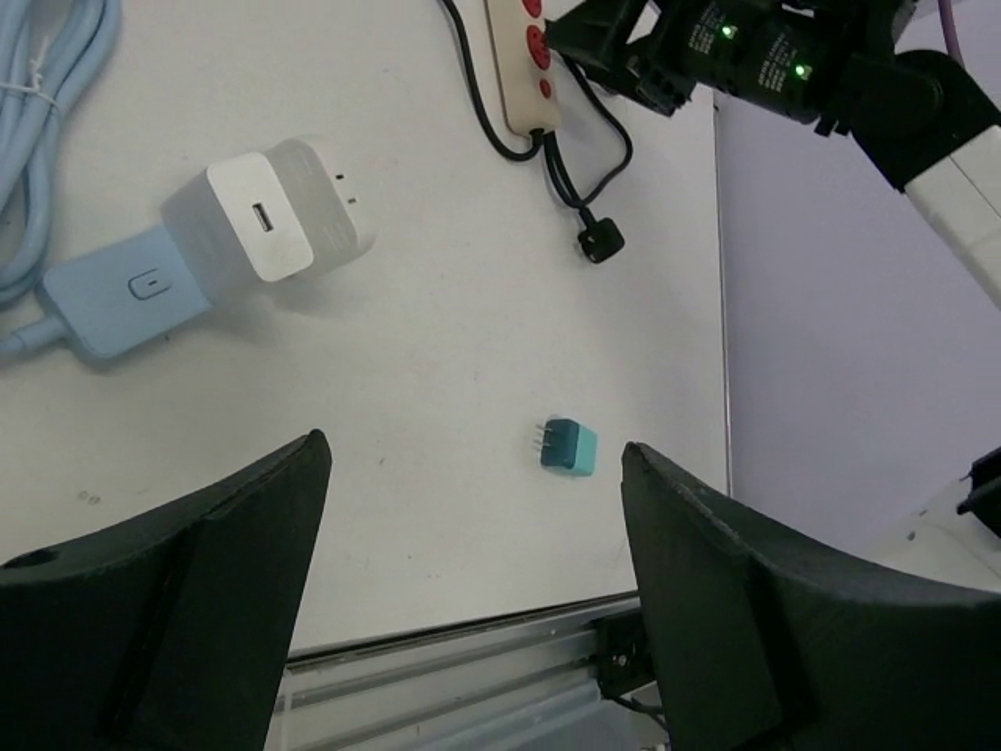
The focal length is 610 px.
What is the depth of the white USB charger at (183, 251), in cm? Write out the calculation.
Actual size ~ 14.4 cm
Opposite edges: (44, 308), (351, 184)
Apparent size = sqrt((351 - 44)**2 + (308 - 184)**2) = 331 px
Distance from the camera = focal length * actual size / apparent size = 610 * 14.4 / 331 = 26.5 cm
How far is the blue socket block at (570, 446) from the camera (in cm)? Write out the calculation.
Actual size ~ 4.7 cm
Opposite edges: (542, 443), (595, 450)
Apparent size = sqrt((595 - 542)**2 + (450 - 443)**2) = 53 px
Distance from the camera = focal length * actual size / apparent size = 610 * 4.7 / 53 = 54.1 cm
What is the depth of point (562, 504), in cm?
53.5
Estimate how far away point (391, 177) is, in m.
0.428
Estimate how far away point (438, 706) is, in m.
0.417
